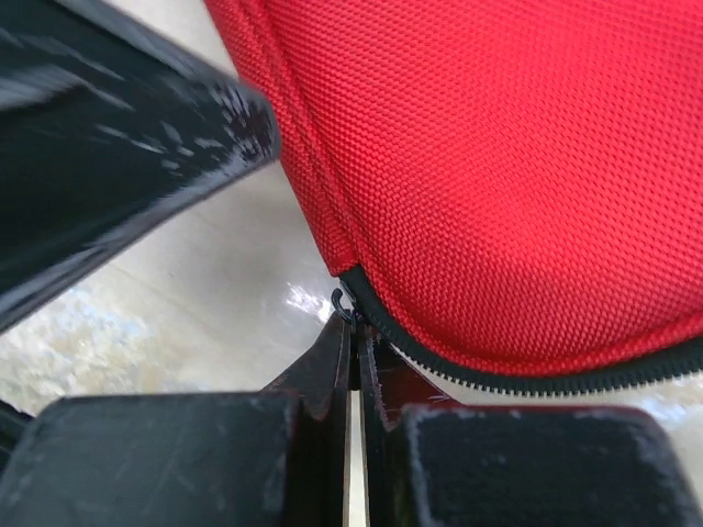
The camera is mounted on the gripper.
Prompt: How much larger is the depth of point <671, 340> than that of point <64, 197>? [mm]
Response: 58 millimetres.

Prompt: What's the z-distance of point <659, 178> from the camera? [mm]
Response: 118 millimetres.

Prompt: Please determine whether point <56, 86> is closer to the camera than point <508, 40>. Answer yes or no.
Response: Yes.

